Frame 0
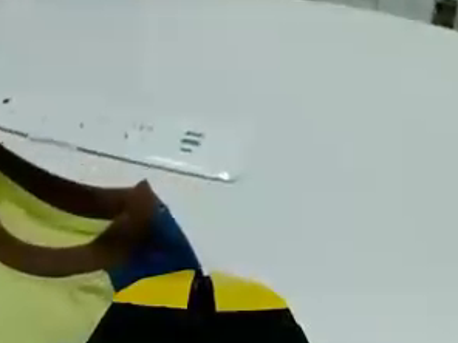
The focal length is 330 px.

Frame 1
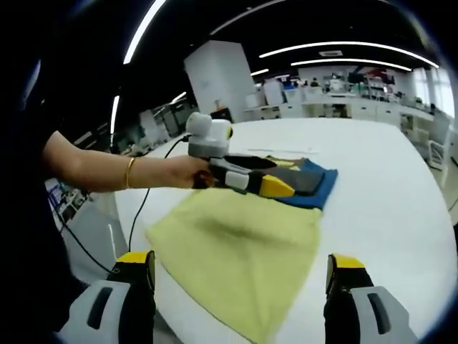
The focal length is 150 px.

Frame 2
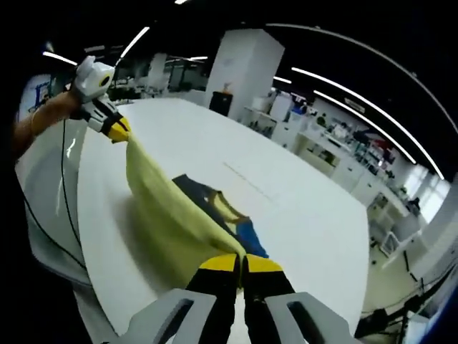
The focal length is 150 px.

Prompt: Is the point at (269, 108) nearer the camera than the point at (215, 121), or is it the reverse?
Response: the point at (215, 121)

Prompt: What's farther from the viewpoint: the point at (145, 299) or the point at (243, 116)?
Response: the point at (243, 116)

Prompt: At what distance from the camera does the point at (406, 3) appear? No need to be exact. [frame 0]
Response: 63 inches

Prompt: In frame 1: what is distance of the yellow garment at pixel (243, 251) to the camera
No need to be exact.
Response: 9 inches

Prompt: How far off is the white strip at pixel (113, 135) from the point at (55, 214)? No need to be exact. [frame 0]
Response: 4 inches

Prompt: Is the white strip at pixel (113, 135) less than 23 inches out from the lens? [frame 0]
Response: yes

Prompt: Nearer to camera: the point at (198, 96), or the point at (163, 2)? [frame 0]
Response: the point at (198, 96)

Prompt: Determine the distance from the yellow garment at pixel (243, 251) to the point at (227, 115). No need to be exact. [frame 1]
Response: 114 inches

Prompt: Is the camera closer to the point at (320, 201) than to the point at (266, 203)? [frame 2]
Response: no

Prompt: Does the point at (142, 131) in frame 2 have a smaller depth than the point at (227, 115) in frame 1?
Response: yes

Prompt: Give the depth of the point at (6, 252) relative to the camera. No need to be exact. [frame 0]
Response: 6 inches

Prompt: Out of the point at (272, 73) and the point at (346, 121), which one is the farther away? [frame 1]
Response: the point at (272, 73)

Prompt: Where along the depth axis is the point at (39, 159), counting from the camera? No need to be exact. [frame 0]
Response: 8 inches

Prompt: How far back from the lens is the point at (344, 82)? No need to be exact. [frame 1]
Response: 139 inches

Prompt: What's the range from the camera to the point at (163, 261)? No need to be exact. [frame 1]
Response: 10 inches

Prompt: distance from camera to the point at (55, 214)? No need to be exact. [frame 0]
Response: 6 inches

